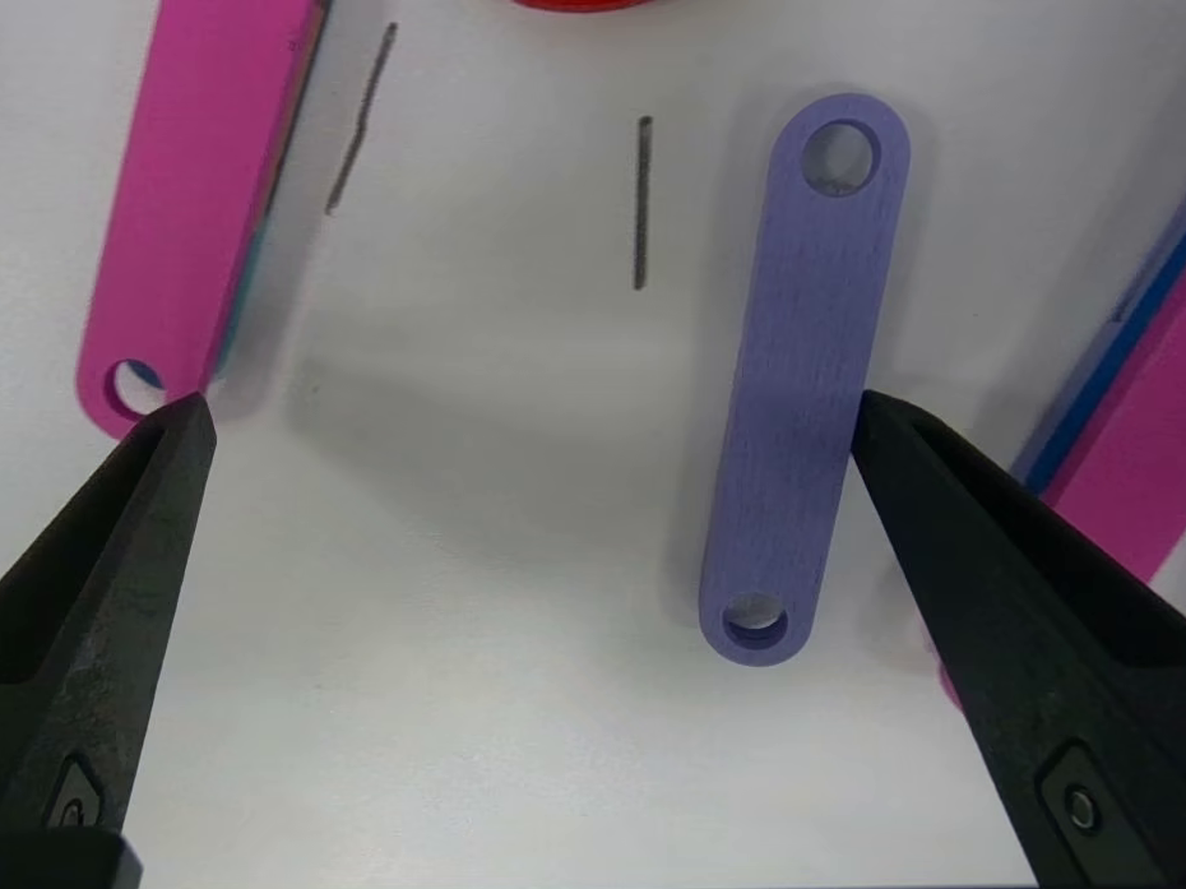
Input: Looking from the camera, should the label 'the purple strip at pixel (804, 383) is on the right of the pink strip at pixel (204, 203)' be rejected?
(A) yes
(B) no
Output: (B)
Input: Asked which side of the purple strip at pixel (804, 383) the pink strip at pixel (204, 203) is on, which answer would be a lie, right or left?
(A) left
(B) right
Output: (B)
